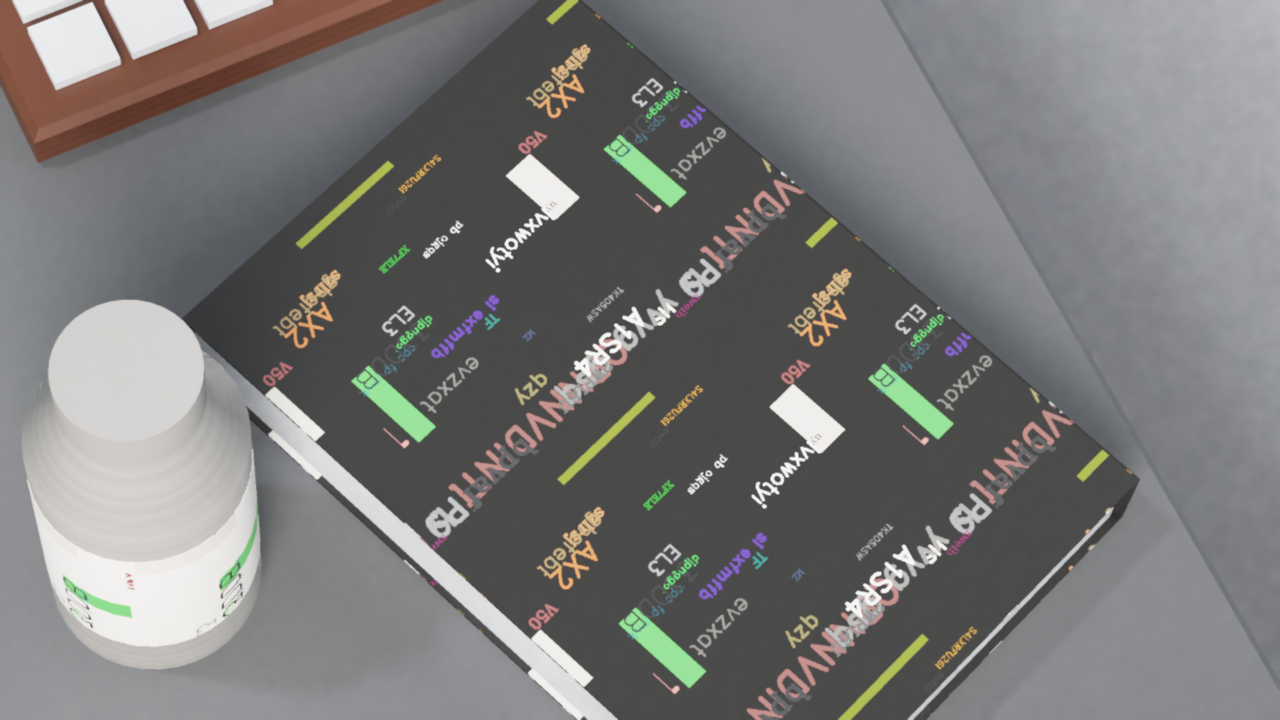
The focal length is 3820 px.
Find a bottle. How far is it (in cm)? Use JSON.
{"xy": [143, 488], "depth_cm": 75.2}
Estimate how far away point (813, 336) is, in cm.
84.6
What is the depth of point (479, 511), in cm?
82.5
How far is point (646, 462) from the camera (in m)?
0.832
